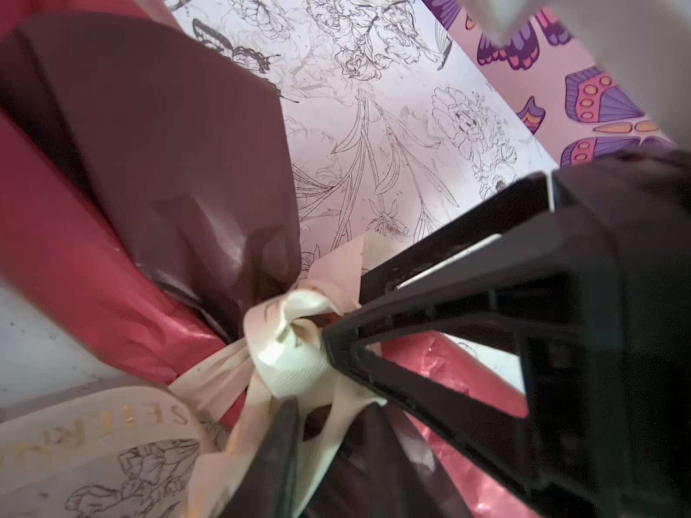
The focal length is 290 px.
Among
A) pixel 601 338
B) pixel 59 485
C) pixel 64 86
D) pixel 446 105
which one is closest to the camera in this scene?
pixel 601 338

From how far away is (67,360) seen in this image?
11.1 cm

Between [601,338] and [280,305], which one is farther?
[280,305]

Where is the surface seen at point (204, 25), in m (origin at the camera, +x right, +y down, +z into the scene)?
(-0.104, -0.162, 0.207)

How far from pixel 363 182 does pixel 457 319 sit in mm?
175

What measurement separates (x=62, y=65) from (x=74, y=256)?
0.166 ft

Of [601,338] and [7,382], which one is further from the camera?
[7,382]

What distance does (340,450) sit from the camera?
0.096 metres

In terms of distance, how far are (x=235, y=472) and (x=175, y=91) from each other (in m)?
0.107

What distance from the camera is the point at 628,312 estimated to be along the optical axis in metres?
0.048

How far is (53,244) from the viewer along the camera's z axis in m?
0.081

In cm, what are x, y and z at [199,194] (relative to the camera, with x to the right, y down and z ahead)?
(-4.6, -1.9, 8.8)

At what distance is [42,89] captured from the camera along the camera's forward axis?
8.0 centimetres

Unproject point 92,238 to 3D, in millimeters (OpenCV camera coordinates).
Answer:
(-77, -6, 84)

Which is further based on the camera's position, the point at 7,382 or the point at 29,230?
the point at 7,382

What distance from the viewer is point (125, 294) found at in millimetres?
87

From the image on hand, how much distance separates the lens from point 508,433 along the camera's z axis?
0.080m

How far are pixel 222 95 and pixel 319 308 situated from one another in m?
0.077

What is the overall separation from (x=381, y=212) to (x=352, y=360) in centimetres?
14.6

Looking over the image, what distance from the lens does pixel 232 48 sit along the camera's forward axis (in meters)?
0.212

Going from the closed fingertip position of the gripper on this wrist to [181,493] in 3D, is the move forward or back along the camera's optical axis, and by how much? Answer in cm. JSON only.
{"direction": "forward", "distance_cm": 2.1}

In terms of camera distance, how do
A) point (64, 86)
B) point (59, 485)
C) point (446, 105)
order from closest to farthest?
point (64, 86) < point (59, 485) < point (446, 105)

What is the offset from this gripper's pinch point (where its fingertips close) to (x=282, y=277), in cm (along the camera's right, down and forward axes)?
(-2.0, -4.2, 2.1)

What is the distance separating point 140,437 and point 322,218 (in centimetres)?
14.1

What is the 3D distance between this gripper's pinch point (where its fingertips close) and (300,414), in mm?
11

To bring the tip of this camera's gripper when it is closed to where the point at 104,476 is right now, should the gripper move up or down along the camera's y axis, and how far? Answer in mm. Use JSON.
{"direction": "down", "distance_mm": 28}

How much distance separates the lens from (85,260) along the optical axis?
3.28 inches
